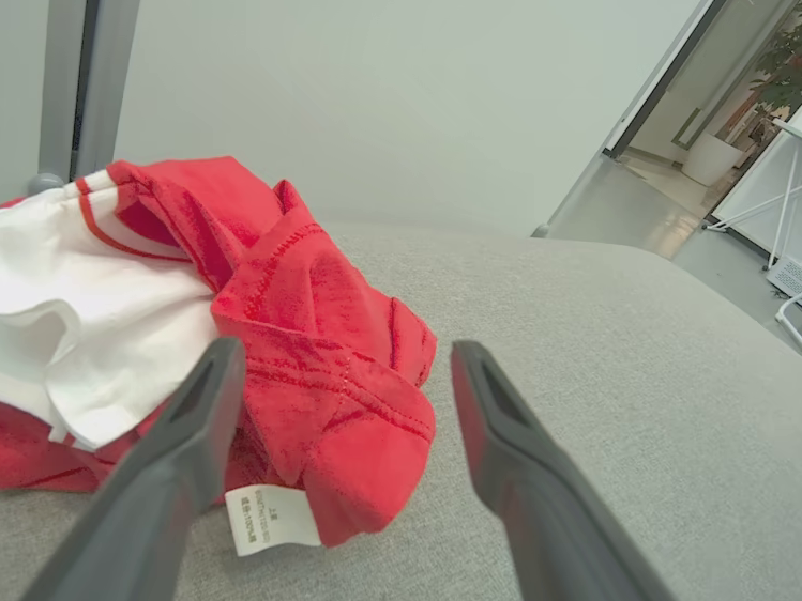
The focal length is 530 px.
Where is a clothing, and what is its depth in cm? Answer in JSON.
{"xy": [307, 376], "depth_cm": 17.7}
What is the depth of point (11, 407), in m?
0.197
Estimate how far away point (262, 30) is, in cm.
58.8
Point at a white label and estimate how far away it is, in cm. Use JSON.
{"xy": [270, 519], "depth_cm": 18.8}
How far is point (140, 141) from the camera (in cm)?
61.2
